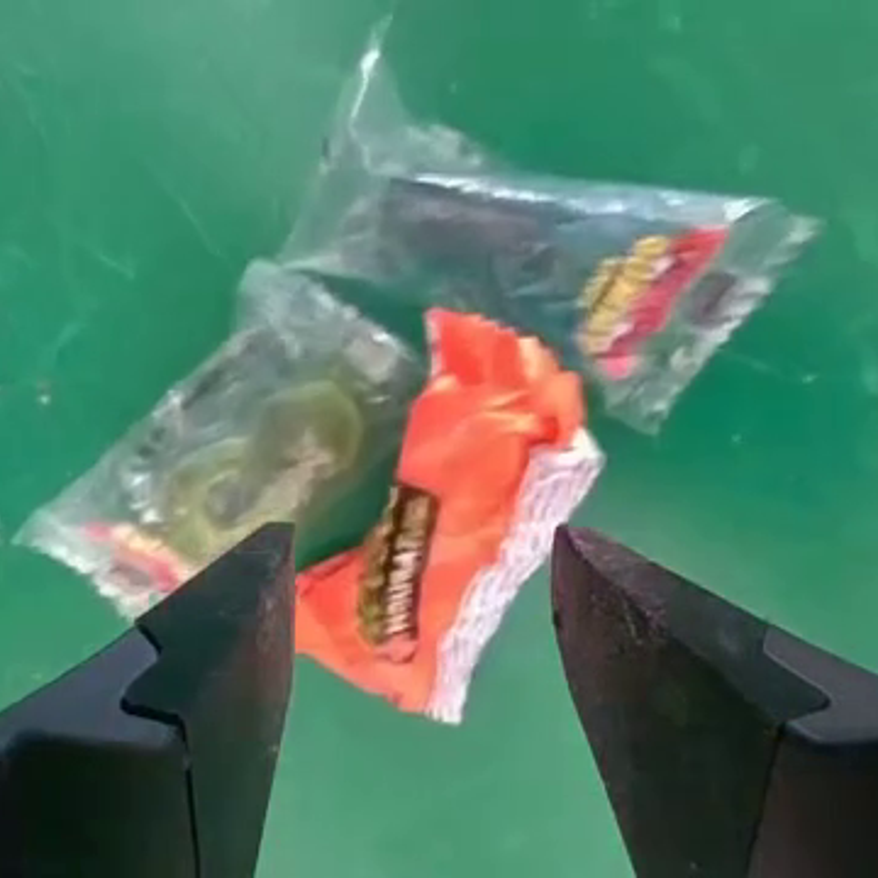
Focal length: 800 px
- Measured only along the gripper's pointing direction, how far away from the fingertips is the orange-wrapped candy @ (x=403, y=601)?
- About 0.5 inches.
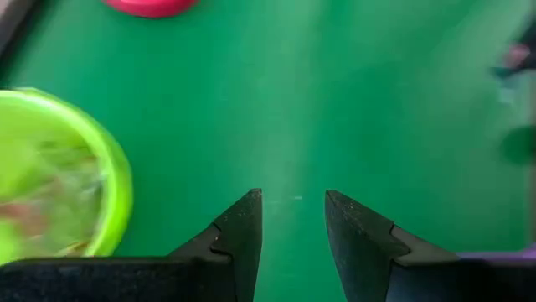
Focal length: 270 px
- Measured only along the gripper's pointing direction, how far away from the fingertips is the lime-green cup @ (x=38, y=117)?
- About 4.3 inches.
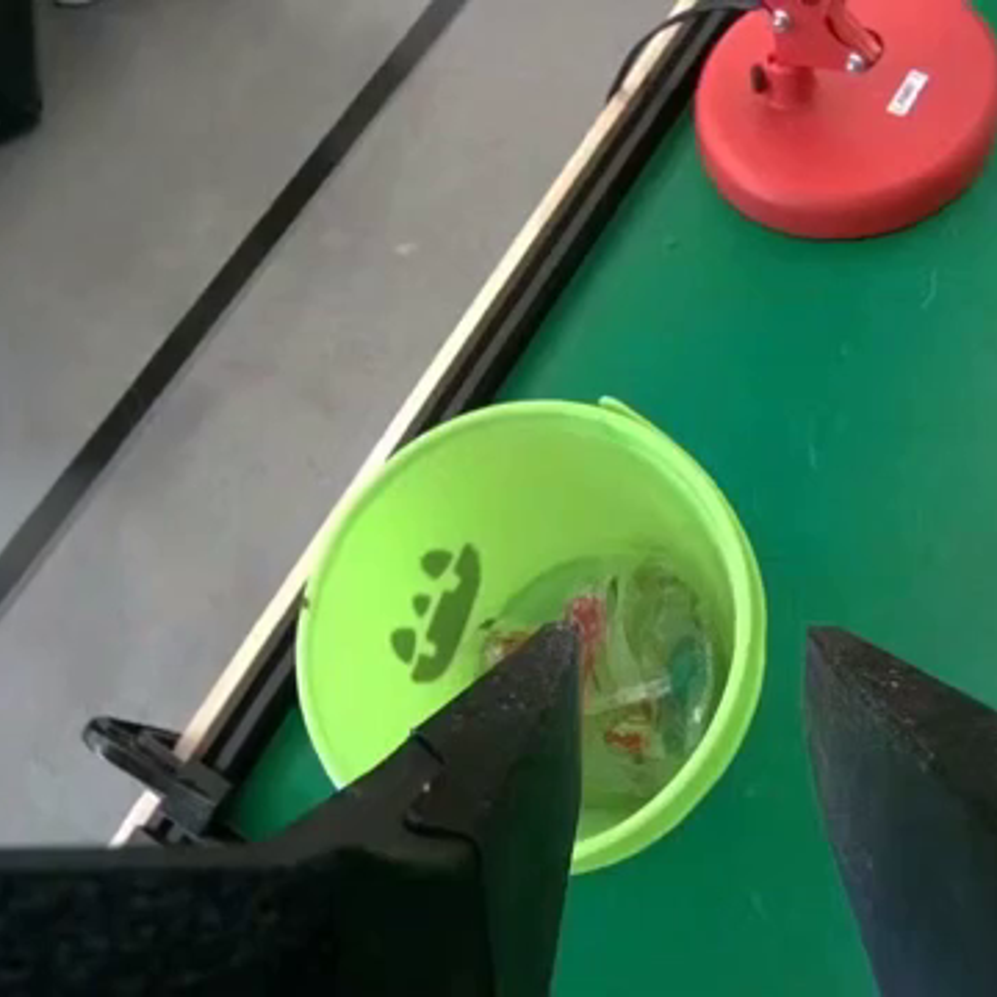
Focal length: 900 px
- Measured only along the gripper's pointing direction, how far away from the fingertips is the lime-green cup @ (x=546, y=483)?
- About 9.1 inches.
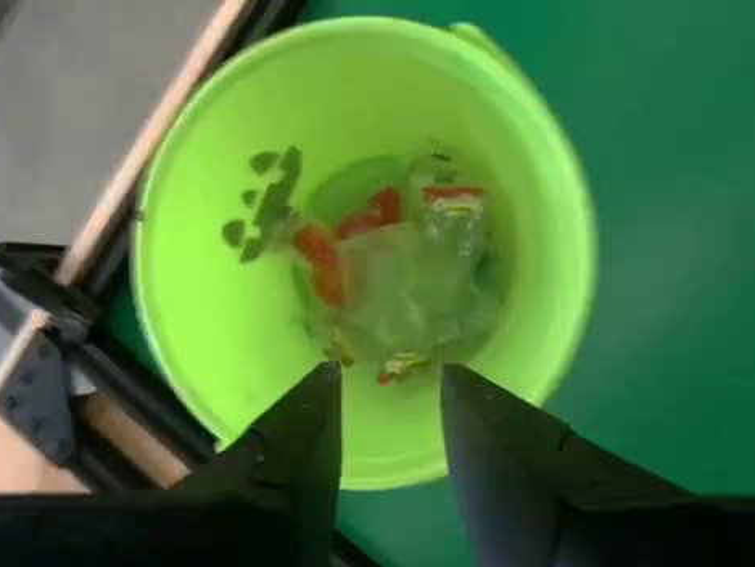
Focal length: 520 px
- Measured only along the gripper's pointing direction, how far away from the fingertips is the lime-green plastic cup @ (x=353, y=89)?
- About 4.6 inches.
